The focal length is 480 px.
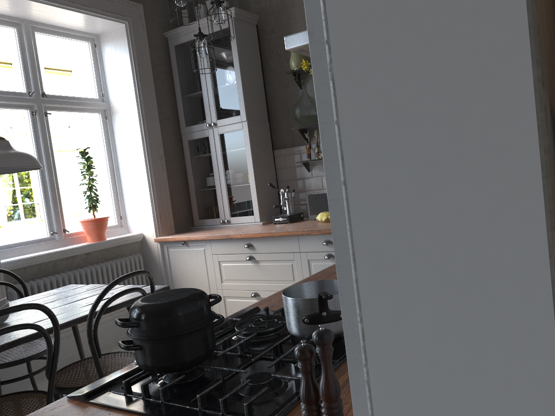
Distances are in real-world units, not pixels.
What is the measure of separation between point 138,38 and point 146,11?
33 centimetres

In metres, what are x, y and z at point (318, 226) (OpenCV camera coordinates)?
(0.15, 0.14, 3.64)

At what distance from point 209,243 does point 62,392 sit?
198cm

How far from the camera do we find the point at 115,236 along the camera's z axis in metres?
4.41

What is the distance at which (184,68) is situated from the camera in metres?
4.54

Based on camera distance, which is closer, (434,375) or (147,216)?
(434,375)

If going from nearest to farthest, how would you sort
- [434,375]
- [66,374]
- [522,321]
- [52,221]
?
[522,321]
[434,375]
[66,374]
[52,221]

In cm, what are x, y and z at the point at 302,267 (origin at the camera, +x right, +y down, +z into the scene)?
(3, 44, 357)

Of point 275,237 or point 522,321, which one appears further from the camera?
point 275,237

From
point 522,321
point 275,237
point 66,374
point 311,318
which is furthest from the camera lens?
point 275,237

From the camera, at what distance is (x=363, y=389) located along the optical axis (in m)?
0.53

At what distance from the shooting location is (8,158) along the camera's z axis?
88.3 inches

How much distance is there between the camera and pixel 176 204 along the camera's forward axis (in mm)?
4613

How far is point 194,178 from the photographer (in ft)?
15.2

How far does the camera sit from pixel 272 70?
450cm

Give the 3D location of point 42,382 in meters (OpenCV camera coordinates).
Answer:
(-1.84, 1.26, 3.46)

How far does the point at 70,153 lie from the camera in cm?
802

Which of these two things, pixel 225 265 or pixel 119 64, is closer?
pixel 225 265

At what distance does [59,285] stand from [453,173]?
3.86 metres

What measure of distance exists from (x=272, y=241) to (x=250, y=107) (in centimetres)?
132

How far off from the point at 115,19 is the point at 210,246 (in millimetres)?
2124

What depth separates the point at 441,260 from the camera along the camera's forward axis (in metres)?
0.42

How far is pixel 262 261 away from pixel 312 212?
65 cm
